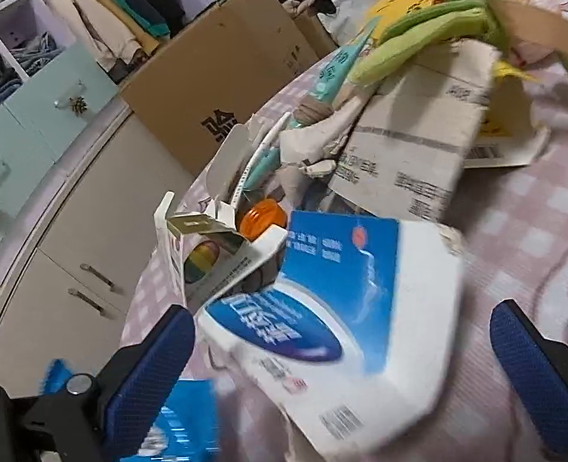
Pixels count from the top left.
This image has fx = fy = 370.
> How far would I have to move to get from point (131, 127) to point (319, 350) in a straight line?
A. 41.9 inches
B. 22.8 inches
A
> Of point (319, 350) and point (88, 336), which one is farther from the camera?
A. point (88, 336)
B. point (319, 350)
A
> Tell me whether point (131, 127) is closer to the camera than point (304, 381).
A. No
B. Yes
A
